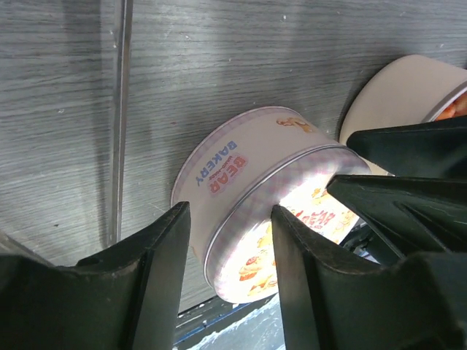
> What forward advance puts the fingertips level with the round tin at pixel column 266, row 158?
Approximately 2.7 centimetres.
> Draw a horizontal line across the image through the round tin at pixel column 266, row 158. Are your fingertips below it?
Yes.
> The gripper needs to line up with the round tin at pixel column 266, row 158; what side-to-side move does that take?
Right: 2.0 centimetres.
